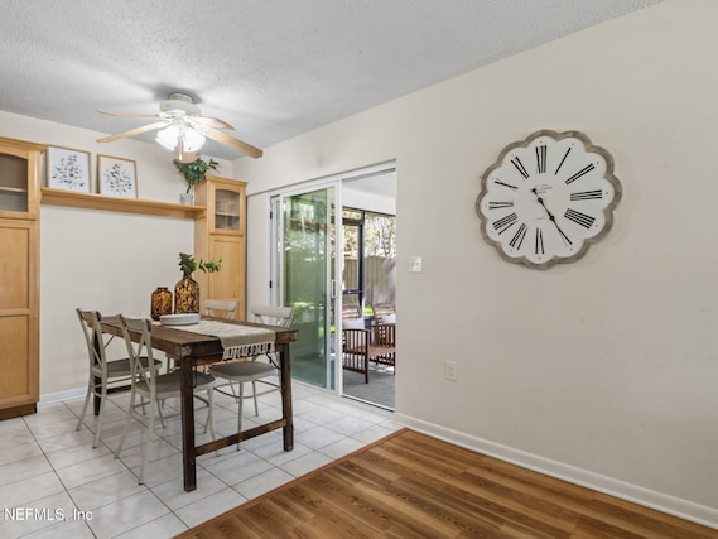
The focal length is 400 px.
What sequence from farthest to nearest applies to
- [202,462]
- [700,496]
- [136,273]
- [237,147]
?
1. [136,273]
2. [237,147]
3. [202,462]
4. [700,496]

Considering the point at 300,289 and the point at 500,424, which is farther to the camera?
the point at 300,289

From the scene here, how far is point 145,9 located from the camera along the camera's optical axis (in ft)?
6.79

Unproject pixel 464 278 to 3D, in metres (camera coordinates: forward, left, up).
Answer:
(2.71, -0.71, -0.06)

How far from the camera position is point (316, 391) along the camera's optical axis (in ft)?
12.8

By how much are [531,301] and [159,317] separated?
2.62 metres

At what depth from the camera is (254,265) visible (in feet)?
15.1

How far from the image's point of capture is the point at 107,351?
3935mm

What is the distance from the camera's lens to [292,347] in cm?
415

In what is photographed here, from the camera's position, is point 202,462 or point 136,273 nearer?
point 202,462

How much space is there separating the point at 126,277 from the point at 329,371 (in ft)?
7.48

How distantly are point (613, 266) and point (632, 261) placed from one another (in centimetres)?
9

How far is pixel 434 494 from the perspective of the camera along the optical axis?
2.12 meters

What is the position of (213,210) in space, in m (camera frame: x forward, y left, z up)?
(4.40, 1.60, 0.65)

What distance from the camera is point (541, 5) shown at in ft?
6.71

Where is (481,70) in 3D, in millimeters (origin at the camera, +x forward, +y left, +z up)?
(2635, -803, 1308)

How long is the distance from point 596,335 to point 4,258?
4.17 meters

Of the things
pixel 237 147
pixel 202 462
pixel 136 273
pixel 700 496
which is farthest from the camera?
pixel 136 273

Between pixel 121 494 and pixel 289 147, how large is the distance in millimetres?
3200

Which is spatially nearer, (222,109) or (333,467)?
(333,467)

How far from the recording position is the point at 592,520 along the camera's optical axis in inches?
74.9

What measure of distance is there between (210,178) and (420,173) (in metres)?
2.51

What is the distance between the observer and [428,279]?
9.53 ft
